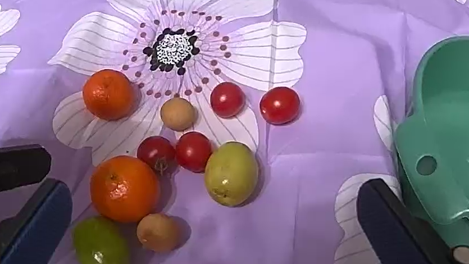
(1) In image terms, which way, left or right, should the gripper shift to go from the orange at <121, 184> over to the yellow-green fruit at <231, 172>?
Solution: right
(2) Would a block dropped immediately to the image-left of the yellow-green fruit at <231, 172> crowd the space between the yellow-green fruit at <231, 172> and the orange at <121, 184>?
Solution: yes
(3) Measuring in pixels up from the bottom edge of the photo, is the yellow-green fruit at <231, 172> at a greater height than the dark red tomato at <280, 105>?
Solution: no
